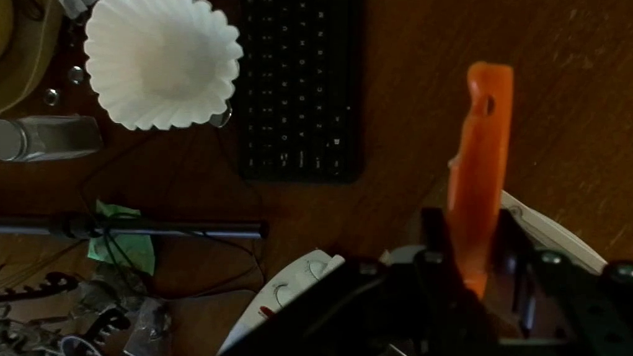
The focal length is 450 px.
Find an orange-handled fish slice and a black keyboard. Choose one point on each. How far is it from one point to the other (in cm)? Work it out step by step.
Orange-handled fish slice: pixel (478, 165), depth ~ 15.2 cm
Black keyboard: pixel (299, 82), depth ~ 48.3 cm
Offset across the image ~ 16.1 cm
Depth offset = 48.3 - 15.2 = 33.1 cm
Total distance = sqrt(offset across the image**2 + depth offset**2) = sqrt(16.1**2 + 33.1**2) = 36.8 cm
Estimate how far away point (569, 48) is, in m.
0.444
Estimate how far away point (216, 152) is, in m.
0.538
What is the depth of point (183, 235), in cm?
56.6
